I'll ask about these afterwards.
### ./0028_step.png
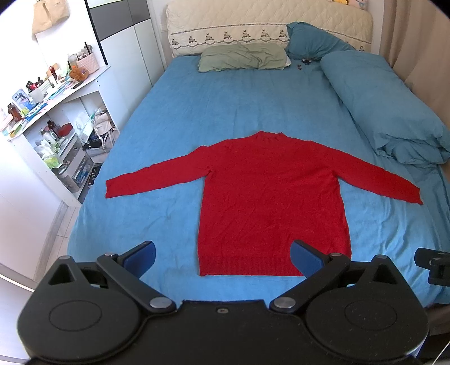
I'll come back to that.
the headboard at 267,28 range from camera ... 128.5 cm
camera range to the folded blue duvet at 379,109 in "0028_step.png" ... 64.5 cm
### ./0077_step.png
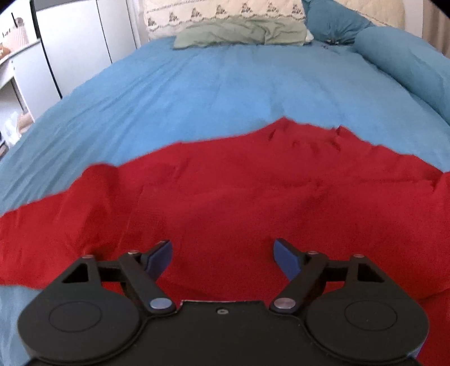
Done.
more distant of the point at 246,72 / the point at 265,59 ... The point at 265,59
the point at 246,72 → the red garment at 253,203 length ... 41.3 cm
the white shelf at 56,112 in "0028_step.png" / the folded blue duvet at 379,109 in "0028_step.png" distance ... 178.1 cm
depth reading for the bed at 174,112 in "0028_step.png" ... 98.9 cm
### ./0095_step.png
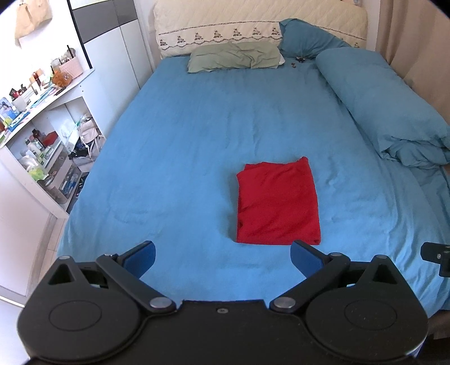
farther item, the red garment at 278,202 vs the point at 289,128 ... The point at 289,128
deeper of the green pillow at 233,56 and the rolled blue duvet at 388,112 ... The green pillow
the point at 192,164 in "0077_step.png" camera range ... 22.7 cm
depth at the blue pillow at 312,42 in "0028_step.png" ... 118.9 cm
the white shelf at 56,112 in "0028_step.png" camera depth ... 95.2 cm
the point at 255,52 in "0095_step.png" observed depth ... 115.2 cm
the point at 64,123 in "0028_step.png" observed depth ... 103.6 cm
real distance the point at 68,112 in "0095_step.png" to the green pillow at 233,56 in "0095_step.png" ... 116.4 cm
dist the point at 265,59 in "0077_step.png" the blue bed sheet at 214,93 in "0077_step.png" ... 31.1 cm
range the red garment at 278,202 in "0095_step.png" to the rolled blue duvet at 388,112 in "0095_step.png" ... 59.8 cm
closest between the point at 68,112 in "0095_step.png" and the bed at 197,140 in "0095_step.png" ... The bed at 197,140 in "0095_step.png"
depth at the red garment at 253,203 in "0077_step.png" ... 17.8 cm
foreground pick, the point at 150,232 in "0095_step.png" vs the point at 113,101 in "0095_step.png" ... The point at 150,232 in "0095_step.png"
